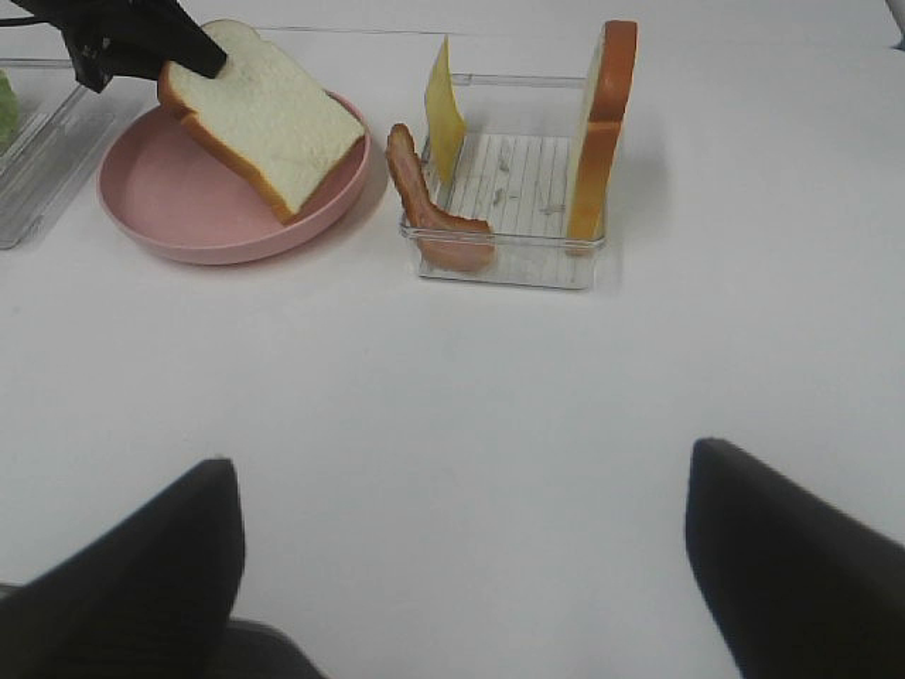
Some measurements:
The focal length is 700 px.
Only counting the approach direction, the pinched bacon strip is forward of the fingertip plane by 346 millimeters.
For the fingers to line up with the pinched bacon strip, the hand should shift 19 millimeters to the right.
